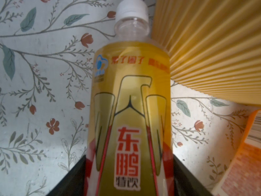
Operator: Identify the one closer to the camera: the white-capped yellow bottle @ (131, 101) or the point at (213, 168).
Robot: the white-capped yellow bottle @ (131, 101)
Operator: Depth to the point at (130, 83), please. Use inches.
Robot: about 2.5 in
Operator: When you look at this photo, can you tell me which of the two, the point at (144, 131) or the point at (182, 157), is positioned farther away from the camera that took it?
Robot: the point at (182, 157)
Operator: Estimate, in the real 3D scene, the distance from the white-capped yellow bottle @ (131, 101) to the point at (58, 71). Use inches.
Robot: about 4.6 in
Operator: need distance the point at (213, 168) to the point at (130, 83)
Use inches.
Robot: about 5.8 in
